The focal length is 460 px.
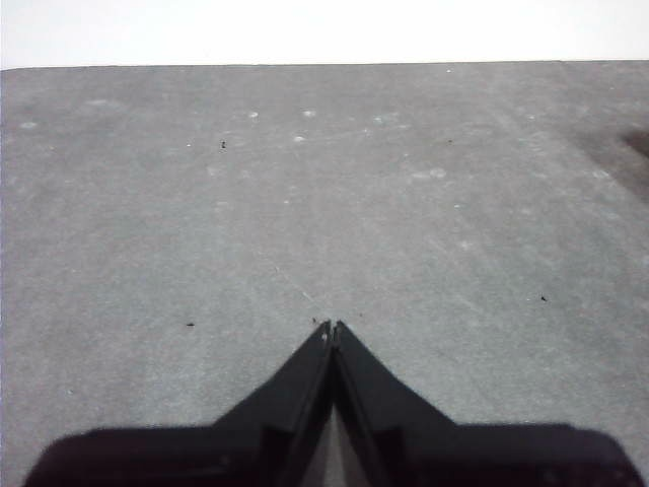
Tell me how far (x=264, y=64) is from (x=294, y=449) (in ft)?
2.26

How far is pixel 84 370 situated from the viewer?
0.24 meters

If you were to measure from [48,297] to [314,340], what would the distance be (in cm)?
23.9

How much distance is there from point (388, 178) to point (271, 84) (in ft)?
0.92

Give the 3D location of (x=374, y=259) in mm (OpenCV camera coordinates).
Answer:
(30, 11, 323)

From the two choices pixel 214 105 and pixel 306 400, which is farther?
pixel 214 105

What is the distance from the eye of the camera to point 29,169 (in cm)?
41.4

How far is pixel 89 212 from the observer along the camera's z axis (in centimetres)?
36.1

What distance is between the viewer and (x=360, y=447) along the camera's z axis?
0.09 metres

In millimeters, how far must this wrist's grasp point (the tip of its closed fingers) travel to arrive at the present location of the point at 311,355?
26

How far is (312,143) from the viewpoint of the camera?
0.47 metres

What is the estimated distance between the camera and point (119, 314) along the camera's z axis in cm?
27.6

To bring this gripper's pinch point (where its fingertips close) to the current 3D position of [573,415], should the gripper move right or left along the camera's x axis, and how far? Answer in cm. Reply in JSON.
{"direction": "right", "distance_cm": 11.9}

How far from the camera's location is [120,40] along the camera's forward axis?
647 mm

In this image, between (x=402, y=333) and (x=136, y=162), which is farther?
(x=136, y=162)

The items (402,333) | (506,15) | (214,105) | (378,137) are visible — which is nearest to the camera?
(402,333)

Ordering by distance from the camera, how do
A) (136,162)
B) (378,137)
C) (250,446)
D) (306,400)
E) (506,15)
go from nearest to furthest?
1. (250,446)
2. (306,400)
3. (136,162)
4. (378,137)
5. (506,15)

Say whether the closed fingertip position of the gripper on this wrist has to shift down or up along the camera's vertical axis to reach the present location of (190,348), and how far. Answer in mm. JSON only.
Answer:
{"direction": "down", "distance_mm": 31}

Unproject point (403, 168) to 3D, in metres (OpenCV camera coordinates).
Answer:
(0.067, -0.071, 0.434)

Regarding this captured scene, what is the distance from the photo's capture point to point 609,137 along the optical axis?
0.50 meters

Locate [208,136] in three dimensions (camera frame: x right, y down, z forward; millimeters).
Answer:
(-129, -113, 482)

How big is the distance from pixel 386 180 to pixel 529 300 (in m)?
0.17

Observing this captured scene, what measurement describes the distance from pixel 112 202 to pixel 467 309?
11.28 inches

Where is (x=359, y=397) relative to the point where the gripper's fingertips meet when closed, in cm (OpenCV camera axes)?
(0.5, 0.2, -4.4)

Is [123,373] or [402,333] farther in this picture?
[402,333]

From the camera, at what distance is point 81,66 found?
65.7cm

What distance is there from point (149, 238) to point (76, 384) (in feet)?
0.41
